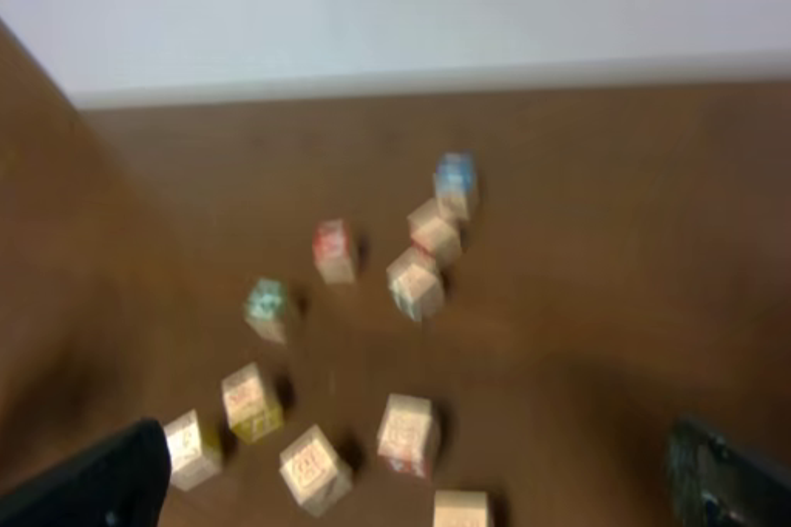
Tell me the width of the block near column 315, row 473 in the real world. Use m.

~0.034 m

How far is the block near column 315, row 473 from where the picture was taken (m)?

~0.305 m

